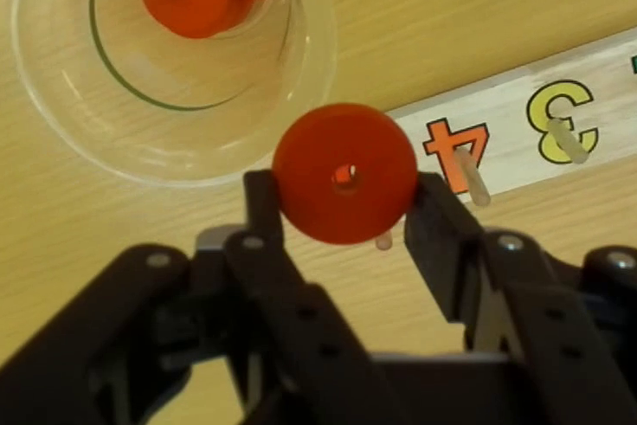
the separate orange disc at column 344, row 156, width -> Roughly 0.035 metres
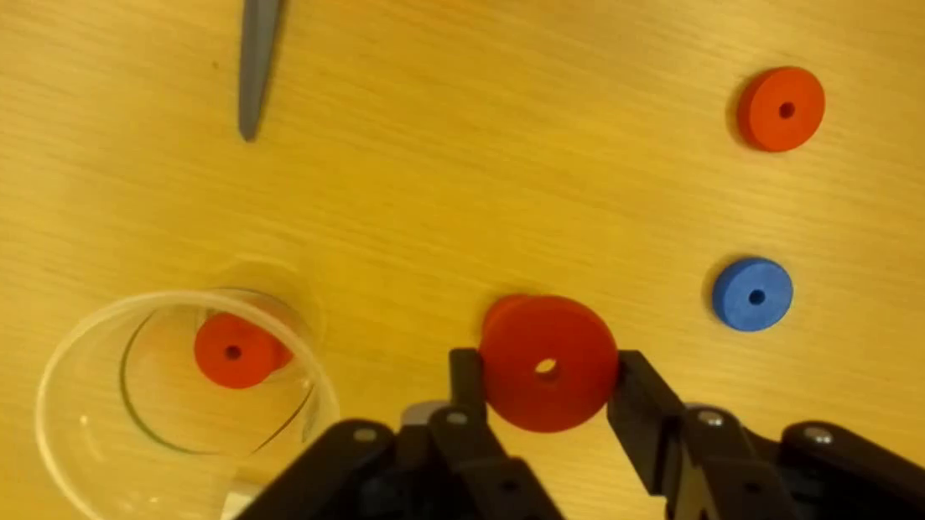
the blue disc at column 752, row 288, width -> Roughly 0.039 metres
